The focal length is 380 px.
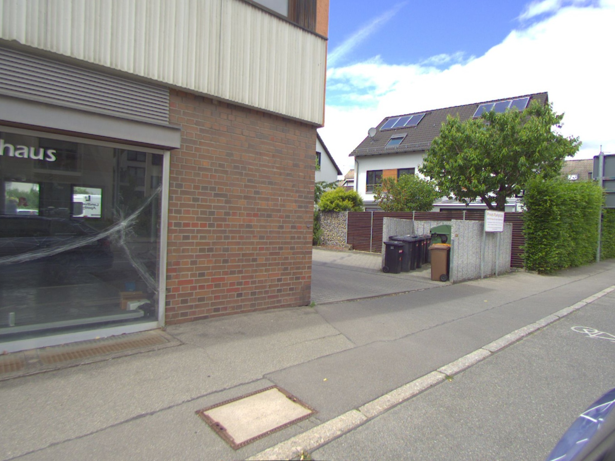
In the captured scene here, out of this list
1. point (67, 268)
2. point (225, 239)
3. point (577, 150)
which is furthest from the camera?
point (577, 150)

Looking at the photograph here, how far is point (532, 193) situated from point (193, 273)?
11.6 meters

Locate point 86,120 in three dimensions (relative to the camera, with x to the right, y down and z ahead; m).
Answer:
(-2.32, -1.11, 3.85)

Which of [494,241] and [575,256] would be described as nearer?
[494,241]

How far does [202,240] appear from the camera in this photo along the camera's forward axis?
5209 millimetres

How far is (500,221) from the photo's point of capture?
37.9ft

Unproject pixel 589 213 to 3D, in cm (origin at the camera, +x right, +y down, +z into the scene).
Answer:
(1047, -61, 1483)

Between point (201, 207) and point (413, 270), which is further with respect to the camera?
point (413, 270)

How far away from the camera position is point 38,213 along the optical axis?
41.5ft

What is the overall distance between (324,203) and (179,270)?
15.1 m

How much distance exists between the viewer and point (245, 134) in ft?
18.3

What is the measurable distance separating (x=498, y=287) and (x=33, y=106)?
31.9 feet

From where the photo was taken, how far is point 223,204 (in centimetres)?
538

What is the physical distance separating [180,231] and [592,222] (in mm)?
16488

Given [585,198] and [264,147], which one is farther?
[585,198]

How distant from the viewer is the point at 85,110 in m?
3.87

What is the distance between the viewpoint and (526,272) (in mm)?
12434

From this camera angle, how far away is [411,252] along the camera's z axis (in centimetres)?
1184

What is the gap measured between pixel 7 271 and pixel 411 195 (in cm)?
1887

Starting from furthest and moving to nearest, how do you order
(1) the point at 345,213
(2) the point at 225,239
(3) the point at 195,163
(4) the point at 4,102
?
(1) the point at 345,213 > (2) the point at 225,239 > (3) the point at 195,163 > (4) the point at 4,102

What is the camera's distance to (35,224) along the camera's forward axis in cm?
1254

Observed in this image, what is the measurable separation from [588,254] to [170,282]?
1686 cm

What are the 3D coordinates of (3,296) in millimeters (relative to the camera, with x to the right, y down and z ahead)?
(-4821, 1009, 5795)
